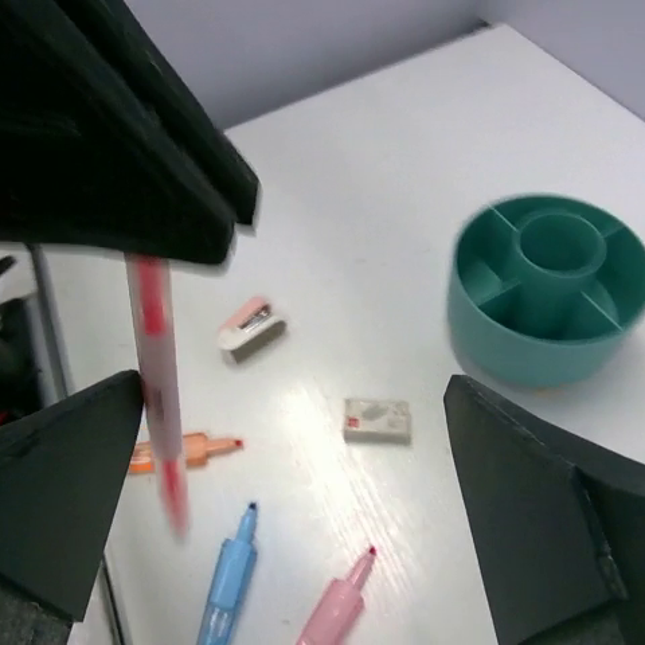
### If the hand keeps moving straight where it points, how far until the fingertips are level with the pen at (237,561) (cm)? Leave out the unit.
3.3

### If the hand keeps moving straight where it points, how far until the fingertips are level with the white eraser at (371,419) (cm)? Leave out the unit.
13.7

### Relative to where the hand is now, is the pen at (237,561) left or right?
left

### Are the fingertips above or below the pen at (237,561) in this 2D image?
above

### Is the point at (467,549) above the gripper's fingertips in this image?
no

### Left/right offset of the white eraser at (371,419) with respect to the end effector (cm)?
5.4 right

